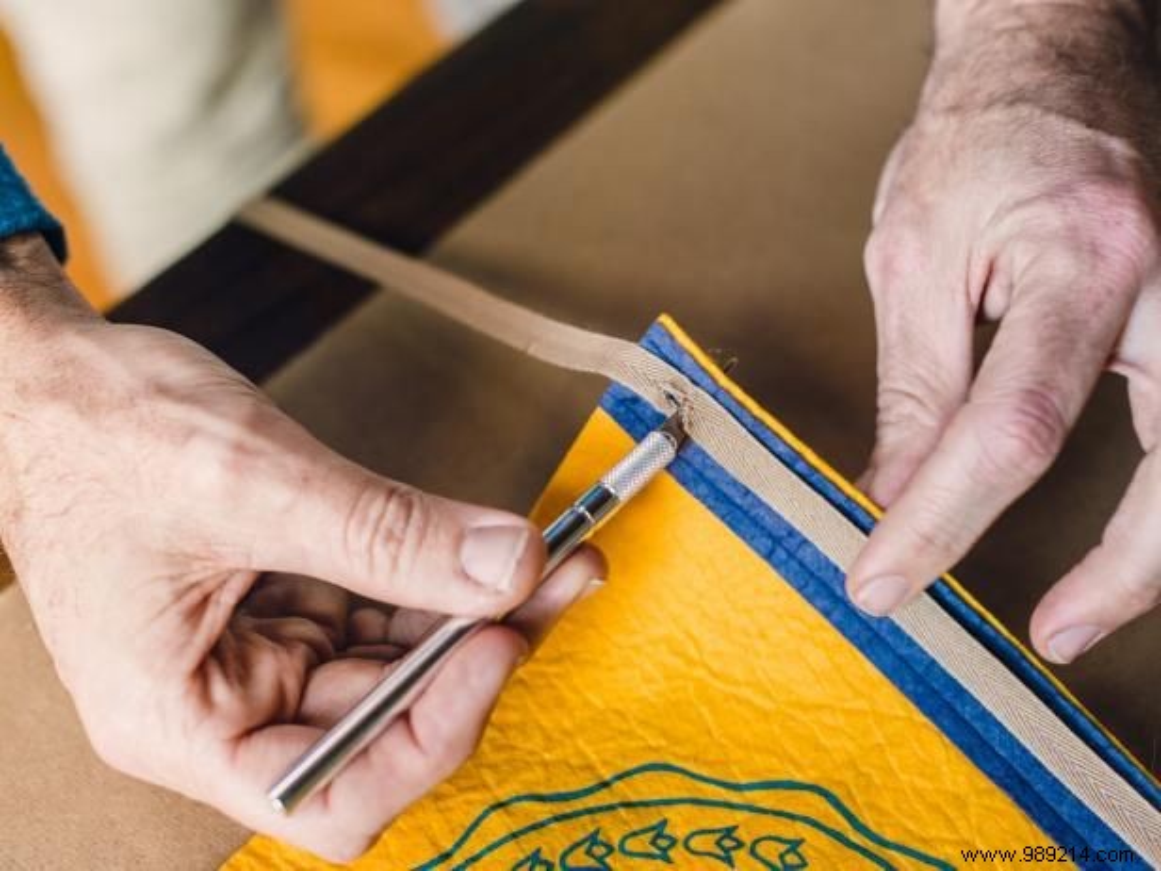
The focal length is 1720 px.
Along the viewing direction, how far away is the metal craft tool, in centimetres? Roughly 39.2 centimeters from the viewpoint.
